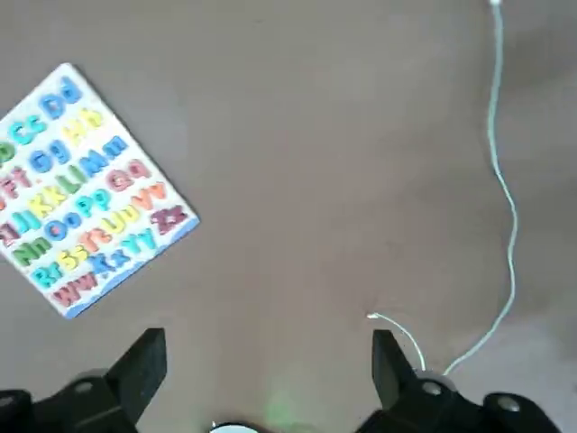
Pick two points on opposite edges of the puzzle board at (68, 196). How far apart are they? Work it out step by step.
Actual size ~ 30.1 cm
Edge pixels: (4, 117), (132, 274)
Apparent size = sqrt((132 - 4)**2 + (274 - 117)**2) = 203 px
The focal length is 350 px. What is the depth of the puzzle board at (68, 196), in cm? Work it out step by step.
Depth = focal length * actual size / apparent size = 350 * 30.1 / 203 = 51.9 cm
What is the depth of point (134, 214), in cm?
55.8
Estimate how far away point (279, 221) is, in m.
0.57
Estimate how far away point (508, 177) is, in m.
0.56
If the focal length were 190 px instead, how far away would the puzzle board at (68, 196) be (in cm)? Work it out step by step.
Depth = focal length * actual size / apparent size = 190 * 30.1 / 203 = 28.2 cm
